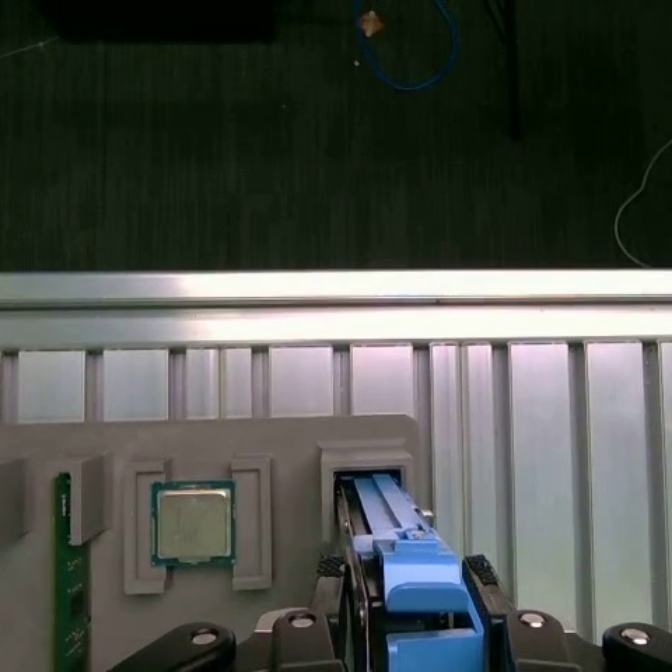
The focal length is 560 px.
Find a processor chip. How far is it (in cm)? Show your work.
Pixel: (193, 511)
Opposite edges: (193, 482), (193, 564)
Size in the image = 564 − 482 = 82 px
Real size ≈ 3.6 cm
Depth = focal length × real size ÷ size in the image = 560 × 3.6 ÷ 82 = 24.6 cm
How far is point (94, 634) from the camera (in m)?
0.249
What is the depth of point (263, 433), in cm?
25.8
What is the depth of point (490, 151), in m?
1.129
